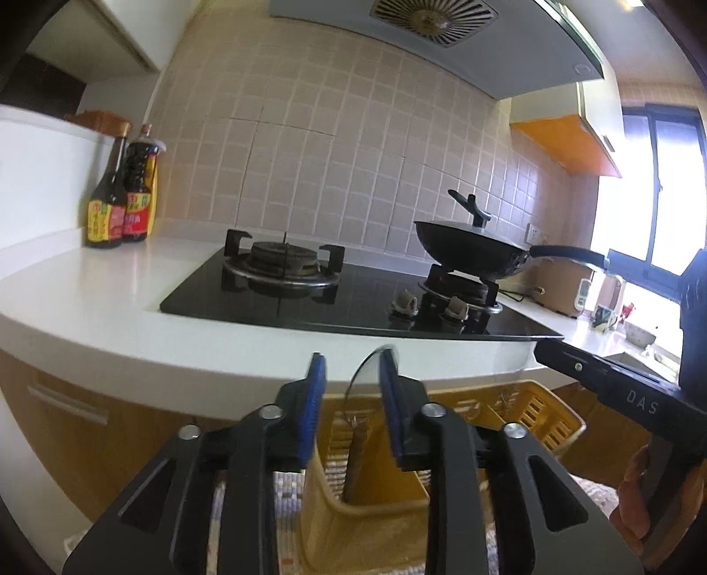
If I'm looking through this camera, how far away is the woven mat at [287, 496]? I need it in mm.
Seen from the camera, the woven mat at [287, 496] lies at a depth of 188 mm.
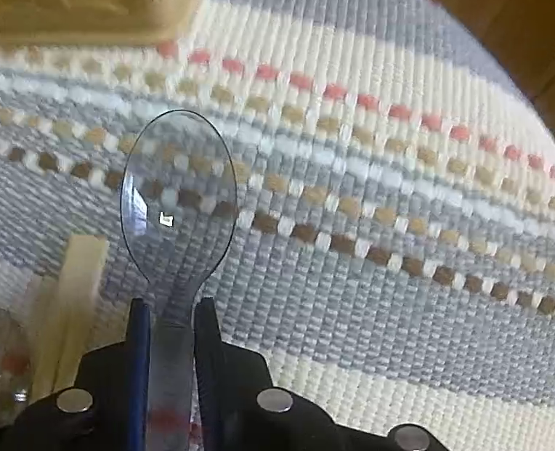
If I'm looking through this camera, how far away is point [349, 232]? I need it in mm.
Seen from the camera, point [349, 232] lies at a depth of 149 mm.
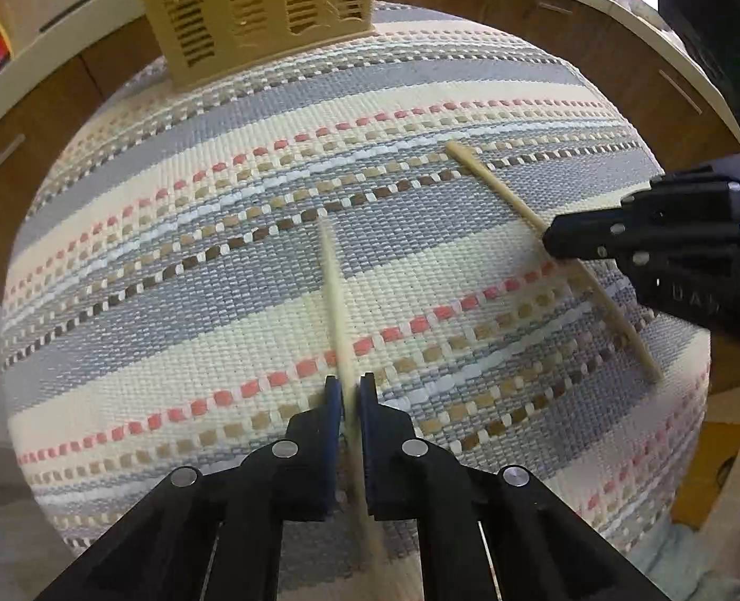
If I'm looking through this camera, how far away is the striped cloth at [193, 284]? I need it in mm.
Seen from the camera, the striped cloth at [193, 284] lies at a depth of 140 mm.
